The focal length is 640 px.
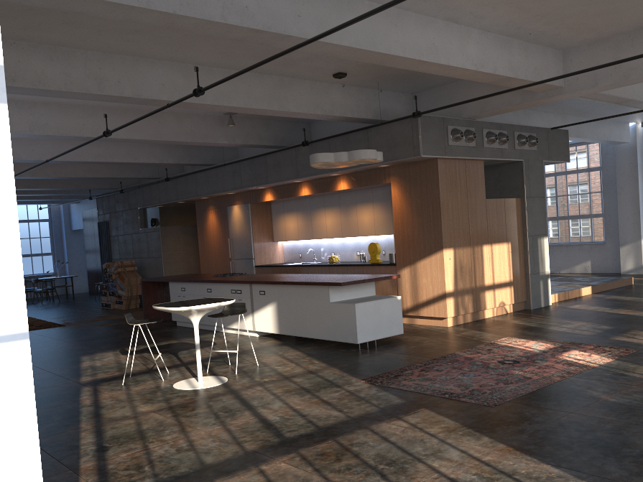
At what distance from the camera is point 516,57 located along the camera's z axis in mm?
8182

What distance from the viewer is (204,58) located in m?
8.29

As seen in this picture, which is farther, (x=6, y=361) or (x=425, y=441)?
(x=425, y=441)

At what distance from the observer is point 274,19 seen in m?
5.83

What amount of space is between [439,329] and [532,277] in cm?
255

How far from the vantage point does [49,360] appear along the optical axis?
986 cm

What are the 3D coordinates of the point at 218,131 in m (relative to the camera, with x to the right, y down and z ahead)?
(-1.91, -2.03, 12.06)

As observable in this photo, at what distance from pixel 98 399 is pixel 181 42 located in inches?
164

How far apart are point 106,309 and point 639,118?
1486cm

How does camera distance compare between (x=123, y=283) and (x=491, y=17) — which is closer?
(x=491, y=17)

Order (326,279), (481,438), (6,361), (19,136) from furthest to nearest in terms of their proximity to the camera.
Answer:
(19,136) → (326,279) → (481,438) → (6,361)

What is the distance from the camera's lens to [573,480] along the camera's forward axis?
12.5 ft

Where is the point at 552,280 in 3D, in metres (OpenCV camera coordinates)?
(5.49, 0.94, 14.86)

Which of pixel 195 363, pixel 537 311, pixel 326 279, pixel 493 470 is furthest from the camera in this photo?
pixel 537 311

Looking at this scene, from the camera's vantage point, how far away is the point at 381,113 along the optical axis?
35.0 ft

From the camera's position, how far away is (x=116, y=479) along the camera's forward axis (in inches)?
178

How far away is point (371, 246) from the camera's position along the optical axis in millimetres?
11829

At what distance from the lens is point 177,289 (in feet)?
41.8

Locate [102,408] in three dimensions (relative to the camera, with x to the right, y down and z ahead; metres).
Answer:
(-2.25, 1.72, 6.62)

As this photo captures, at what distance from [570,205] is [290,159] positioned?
32.3 ft

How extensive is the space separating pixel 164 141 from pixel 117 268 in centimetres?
707

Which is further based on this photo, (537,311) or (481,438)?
(537,311)

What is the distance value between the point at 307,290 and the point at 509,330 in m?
3.09
